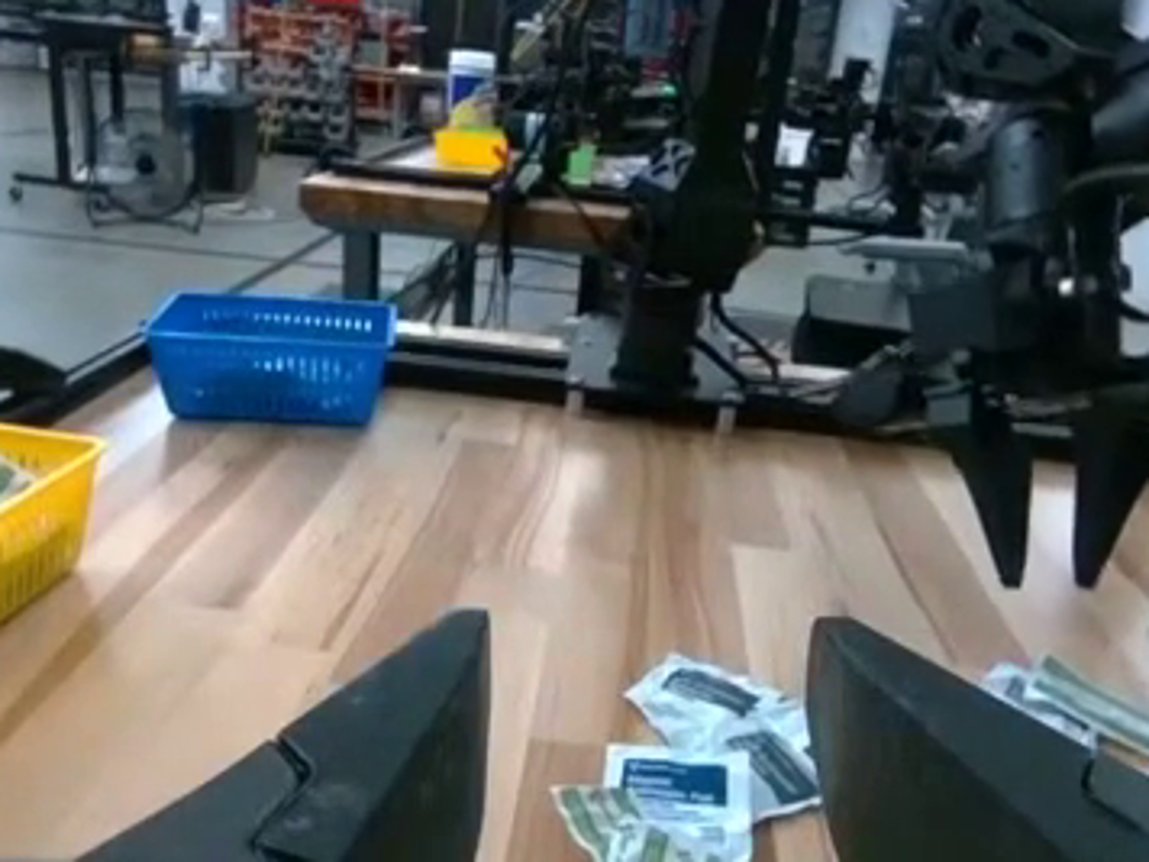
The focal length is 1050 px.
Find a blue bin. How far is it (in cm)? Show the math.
Pixel: (275, 359)
Edges: (152, 353), (380, 364)
Size in the image = √((380 − 152)² + (364 − 353)²) = 228 px
Actual size ≈ 14.0 cm
Distance = focal length × actual size ÷ size in the image = 1050 × 14.0 ÷ 228 = 64.5 cm
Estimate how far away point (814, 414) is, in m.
0.752
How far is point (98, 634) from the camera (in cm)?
43.5
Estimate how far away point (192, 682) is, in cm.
41.0
